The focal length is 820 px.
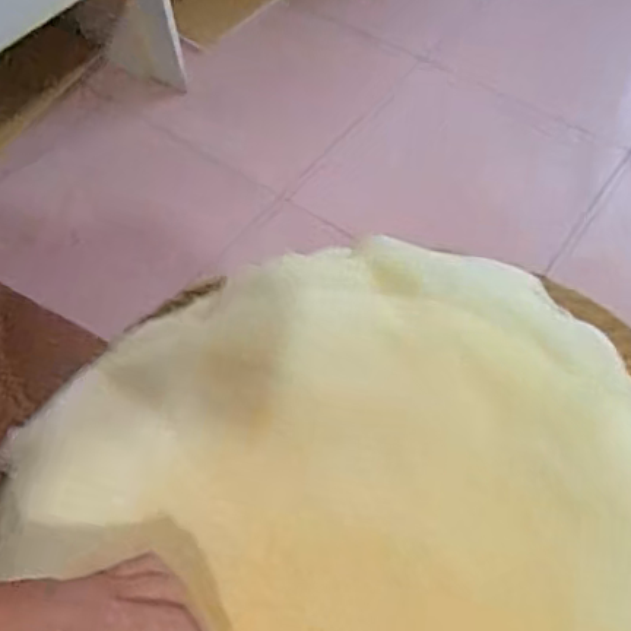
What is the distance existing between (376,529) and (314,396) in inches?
4.49

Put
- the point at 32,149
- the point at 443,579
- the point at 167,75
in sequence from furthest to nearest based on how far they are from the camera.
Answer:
the point at 167,75, the point at 32,149, the point at 443,579

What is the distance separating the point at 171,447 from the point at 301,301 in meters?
0.16

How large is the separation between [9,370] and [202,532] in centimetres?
91.4

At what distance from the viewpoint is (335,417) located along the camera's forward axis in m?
0.67

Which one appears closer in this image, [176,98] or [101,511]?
[101,511]

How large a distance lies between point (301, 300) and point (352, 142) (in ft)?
4.14

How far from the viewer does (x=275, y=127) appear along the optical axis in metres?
1.95

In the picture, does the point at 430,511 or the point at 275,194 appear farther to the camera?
the point at 275,194

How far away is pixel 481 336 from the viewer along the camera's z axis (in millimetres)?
675

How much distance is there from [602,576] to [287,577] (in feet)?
0.72

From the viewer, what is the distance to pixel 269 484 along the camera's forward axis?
0.65 m

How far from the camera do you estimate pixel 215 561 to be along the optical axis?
61.3 cm

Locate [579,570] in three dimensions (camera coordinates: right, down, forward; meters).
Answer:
(0.185, 0.174, 0.601)

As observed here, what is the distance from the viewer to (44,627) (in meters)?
0.45

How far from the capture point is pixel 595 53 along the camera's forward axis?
1906mm

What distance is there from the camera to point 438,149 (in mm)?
1854

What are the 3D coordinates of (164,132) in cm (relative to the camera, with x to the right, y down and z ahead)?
(-35.5, -43.4, 189.8)

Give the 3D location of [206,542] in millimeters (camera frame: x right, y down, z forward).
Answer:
(-76, 158, 623)

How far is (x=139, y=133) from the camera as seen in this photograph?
1.87 meters

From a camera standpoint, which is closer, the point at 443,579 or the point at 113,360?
the point at 443,579

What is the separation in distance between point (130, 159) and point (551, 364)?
4.513ft

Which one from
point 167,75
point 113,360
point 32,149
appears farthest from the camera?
point 167,75
